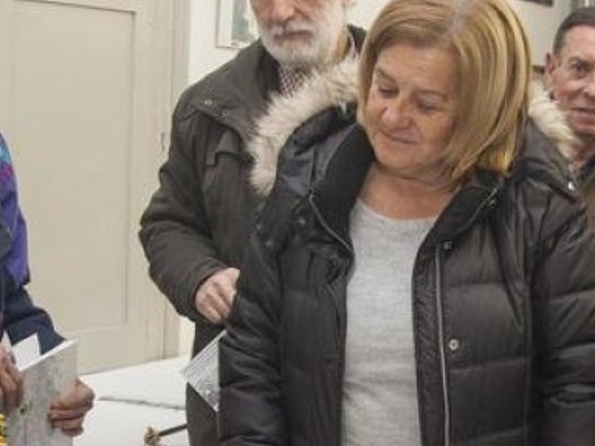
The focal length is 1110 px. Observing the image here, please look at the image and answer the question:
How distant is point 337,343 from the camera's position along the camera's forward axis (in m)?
1.49

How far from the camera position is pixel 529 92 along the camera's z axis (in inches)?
62.4

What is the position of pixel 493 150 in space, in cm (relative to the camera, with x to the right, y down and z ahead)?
(27, -10, 152)

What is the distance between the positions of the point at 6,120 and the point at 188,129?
1.05m

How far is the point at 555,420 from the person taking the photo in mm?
1481

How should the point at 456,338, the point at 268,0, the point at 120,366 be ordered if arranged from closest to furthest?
the point at 456,338 → the point at 268,0 → the point at 120,366

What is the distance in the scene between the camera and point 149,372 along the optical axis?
3.12 m

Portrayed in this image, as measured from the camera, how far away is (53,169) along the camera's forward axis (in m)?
3.12

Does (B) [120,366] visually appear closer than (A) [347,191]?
No

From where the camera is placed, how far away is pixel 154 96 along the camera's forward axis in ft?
11.1

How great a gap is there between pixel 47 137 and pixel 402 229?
5.85 ft

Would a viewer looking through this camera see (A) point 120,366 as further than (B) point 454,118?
Yes

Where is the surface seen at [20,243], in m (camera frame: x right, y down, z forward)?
(-0.53, 0.04, 2.16)

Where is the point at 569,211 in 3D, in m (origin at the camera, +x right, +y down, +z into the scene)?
(0.38, -0.02, 1.53)

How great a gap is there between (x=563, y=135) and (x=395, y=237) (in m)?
0.30

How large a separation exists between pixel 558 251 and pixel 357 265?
0.28 m

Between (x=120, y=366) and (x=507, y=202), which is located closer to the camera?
(x=507, y=202)

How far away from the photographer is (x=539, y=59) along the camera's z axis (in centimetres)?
546

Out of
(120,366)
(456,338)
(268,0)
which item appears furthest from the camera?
(120,366)

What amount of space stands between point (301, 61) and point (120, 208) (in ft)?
4.36

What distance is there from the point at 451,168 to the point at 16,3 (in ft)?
5.93

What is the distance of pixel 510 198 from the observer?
1517 millimetres

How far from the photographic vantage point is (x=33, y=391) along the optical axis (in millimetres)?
1961
